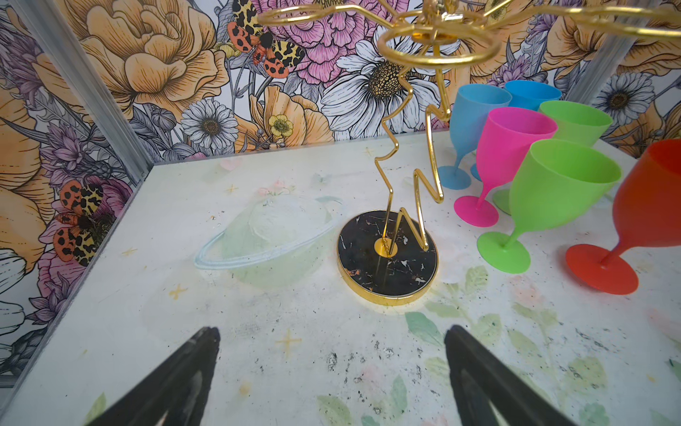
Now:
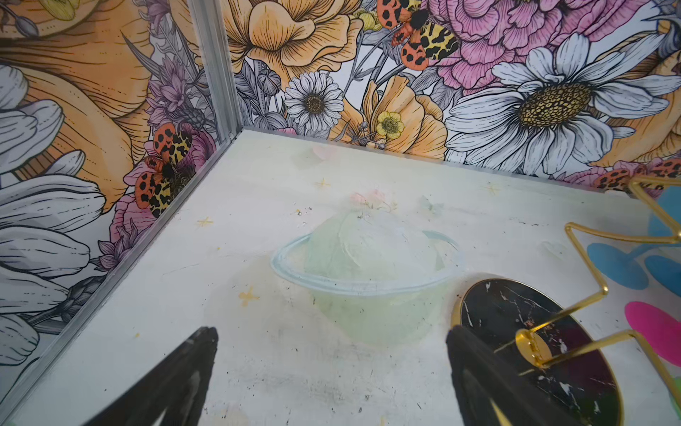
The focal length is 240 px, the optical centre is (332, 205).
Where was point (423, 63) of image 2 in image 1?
[285, 71]
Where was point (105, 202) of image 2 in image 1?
[25, 263]
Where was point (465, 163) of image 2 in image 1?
[351, 138]
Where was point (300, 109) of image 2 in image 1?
[201, 134]
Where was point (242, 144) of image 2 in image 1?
[153, 179]
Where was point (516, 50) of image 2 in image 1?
[346, 46]
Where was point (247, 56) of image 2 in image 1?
[135, 103]
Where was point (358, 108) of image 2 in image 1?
[249, 119]
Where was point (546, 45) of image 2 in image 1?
[364, 38]
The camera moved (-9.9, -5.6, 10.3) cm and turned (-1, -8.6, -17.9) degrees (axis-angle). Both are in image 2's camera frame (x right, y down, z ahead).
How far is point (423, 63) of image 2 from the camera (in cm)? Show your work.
Same point in image 1: (285, 71)
Lens distortion: small, but non-square pixels can throw off triangulation
Estimated depth ≈ 42.9 cm
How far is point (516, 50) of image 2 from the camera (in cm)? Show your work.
Same point in image 1: (346, 46)
Lens distortion: small, but non-square pixels can throw off triangulation
Estimated depth ≈ 39.5 cm
